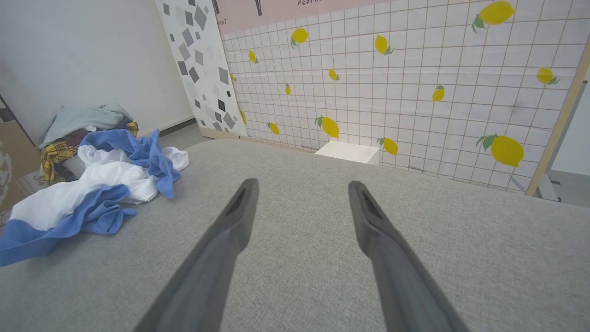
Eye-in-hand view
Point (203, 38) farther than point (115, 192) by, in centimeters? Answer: That's about 84.7 centimeters.
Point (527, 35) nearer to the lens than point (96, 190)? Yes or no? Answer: No
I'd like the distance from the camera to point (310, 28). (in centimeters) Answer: Estimated at 83.1 centimeters.
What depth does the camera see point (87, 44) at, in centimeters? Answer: Somewhere near 142.1 centimeters.
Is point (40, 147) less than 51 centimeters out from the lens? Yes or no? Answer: No
